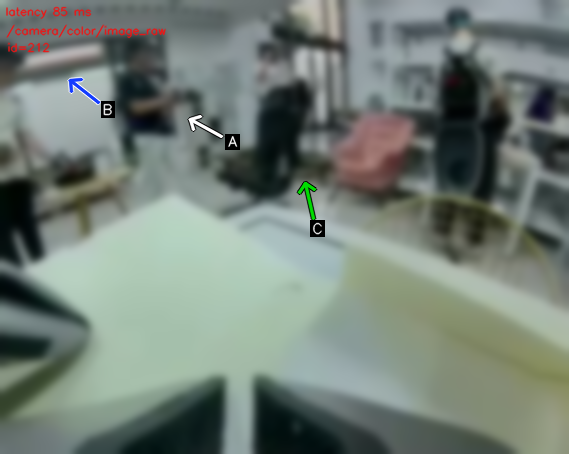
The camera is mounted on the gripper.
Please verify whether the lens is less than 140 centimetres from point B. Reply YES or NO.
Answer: NO
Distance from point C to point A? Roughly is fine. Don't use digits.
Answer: two hundred thirteen centimetres
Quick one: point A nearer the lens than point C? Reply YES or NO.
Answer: NO
